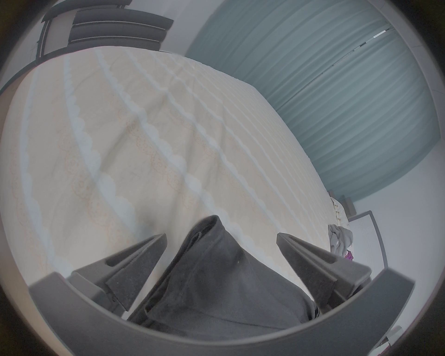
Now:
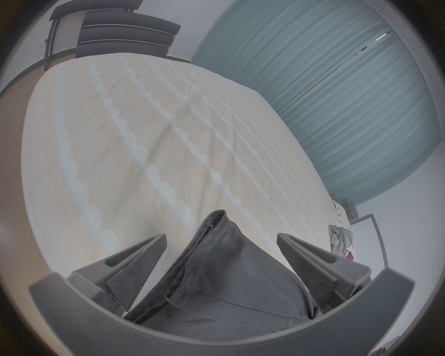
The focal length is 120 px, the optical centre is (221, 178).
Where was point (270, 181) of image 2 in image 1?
[265, 184]
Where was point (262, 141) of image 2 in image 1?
[256, 137]
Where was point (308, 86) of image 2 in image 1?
[306, 81]
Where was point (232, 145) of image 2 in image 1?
[218, 142]
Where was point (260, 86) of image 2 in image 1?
[255, 81]
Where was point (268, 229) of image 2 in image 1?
[262, 243]
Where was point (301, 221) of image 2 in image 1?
[300, 227]
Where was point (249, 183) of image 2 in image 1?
[240, 189]
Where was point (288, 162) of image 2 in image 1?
[286, 160]
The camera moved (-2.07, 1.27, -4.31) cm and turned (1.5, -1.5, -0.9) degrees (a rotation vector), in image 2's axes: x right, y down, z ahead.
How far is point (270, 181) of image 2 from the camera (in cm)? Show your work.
Match in image 1: (265, 184)
Lens distortion: small
With the camera's turn undone = (265, 184) rotated by (-1.5, 1.5, 0.9) degrees = (269, 188)
Parallax in y = 188 - 181 = 7 px, too small to triangulate
Estimated depth ~ 28.5 cm
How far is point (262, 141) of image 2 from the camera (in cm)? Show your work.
Match in image 1: (256, 137)
Lens distortion: small
With the camera's turn undone = (256, 137) rotated by (-1.5, 1.5, 0.9) degrees = (260, 141)
Parallax in x = 260 - 262 = -2 px, too small to triangulate
Estimated depth ~ 37.0 cm
